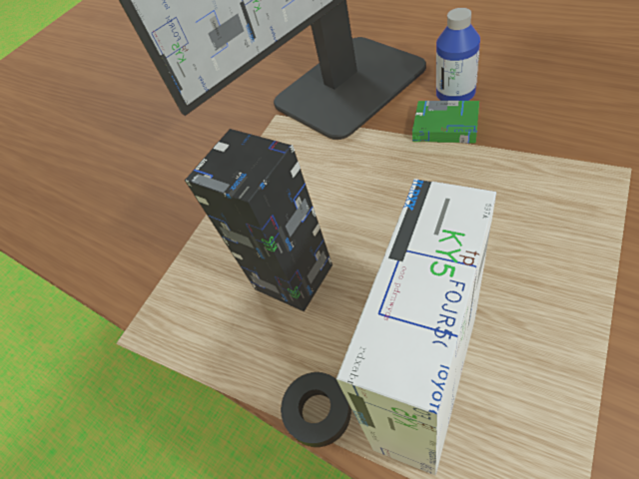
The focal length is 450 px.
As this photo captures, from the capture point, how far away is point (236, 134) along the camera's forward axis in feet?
1.370

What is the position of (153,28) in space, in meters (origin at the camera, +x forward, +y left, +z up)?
(0.478, 0.175, 0.223)

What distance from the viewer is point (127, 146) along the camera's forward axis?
0.780 m

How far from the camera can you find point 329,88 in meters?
0.741

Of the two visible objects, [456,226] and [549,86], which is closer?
[456,226]

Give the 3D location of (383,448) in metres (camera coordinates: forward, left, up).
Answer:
(0.392, -0.056, -0.181)

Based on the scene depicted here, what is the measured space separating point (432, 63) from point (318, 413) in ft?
1.893

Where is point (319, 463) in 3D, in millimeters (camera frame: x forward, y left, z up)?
(1026, -1, -508)

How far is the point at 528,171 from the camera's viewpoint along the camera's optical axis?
0.576 meters

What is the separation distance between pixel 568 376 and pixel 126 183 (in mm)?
656

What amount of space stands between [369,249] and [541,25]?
0.509 meters

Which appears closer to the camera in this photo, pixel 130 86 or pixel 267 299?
pixel 267 299

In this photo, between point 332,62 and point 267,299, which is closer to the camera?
point 267,299

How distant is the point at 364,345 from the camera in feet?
0.882

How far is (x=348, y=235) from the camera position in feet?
1.884

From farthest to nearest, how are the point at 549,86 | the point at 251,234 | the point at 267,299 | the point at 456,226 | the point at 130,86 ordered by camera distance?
the point at 130,86
the point at 549,86
the point at 267,299
the point at 251,234
the point at 456,226

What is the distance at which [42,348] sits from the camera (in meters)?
1.365

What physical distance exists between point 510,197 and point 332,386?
1.041ft

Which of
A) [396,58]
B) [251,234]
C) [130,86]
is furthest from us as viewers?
[130,86]

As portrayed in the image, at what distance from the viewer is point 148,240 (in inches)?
25.19

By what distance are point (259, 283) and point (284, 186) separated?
0.162m

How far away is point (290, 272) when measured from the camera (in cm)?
46.3

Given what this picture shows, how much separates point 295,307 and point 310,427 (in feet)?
0.461
